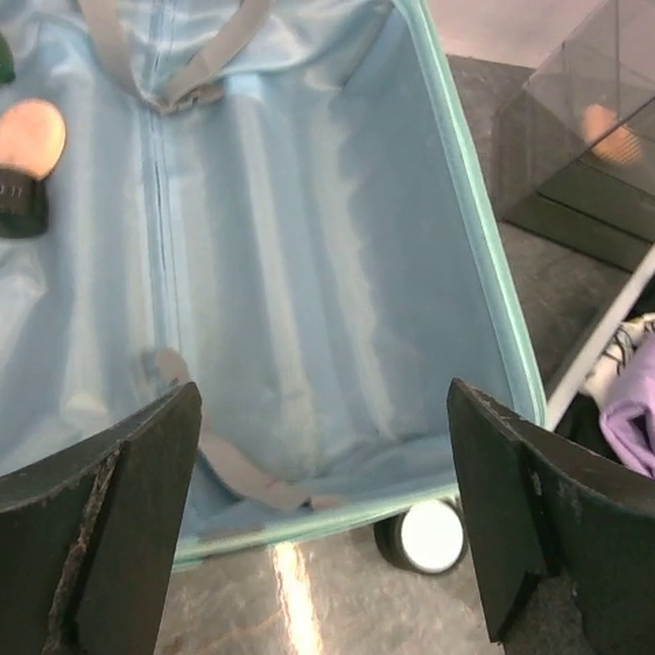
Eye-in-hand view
> fingertips—the grey straps distance? Round it.
The grey straps is 38 centimetres away.
> what sideways move puts the gripper in line with the peach disc? Round it.
Close to 21 centimetres left.
> what sideways move puts the gripper in line with the wheel? Round it.
7 centimetres right to line up with the wheel.
> how far forward must the claw go to be level with the peach disc
Round it.
26 centimetres forward.
> Please estimate how far the black jar lies ahead of the gripper tips along its pointing axis. Round it.
Close to 19 centimetres.
> Relative to where the hand is now, is the black jar left or right?
I'd say left.
> Is the wheel beyond where the jaws end up after a 2.9 centimetres advance along their pointing direction? Write 1 for yes and 0 for no.
1
